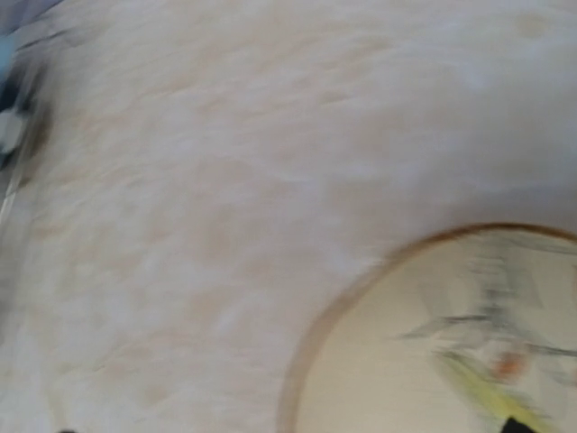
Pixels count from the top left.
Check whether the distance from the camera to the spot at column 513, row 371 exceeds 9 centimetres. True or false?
True.
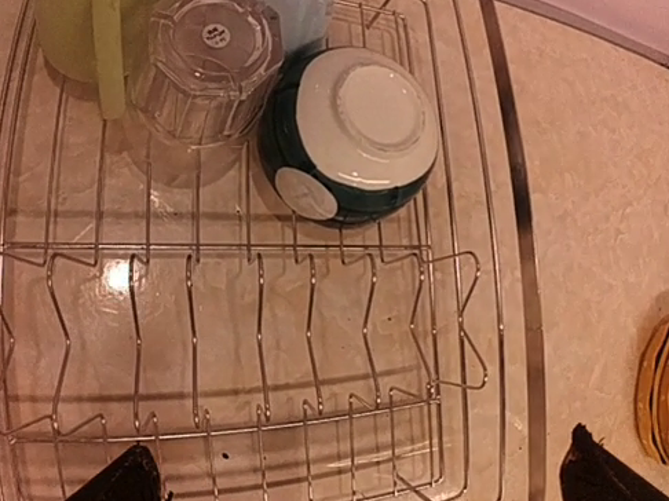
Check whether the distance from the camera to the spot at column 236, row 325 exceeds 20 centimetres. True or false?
True.
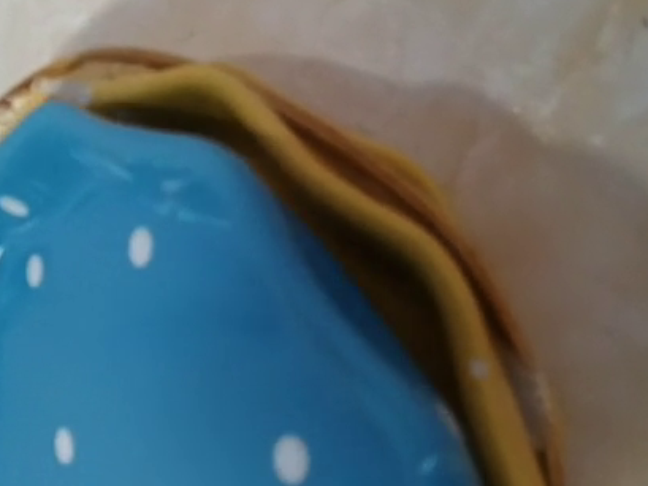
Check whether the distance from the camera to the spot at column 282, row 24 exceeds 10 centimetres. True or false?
True.
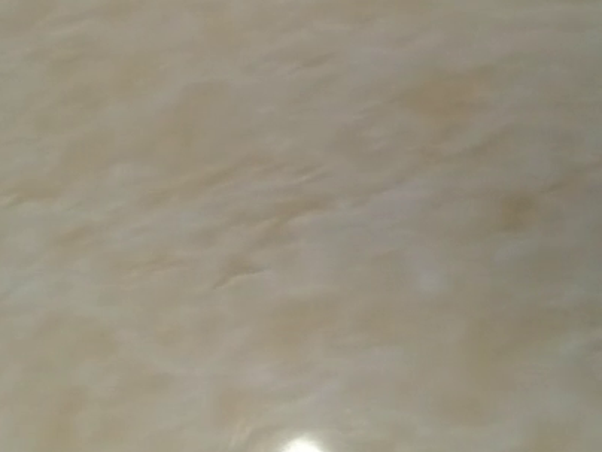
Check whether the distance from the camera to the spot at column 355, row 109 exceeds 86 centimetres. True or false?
False.
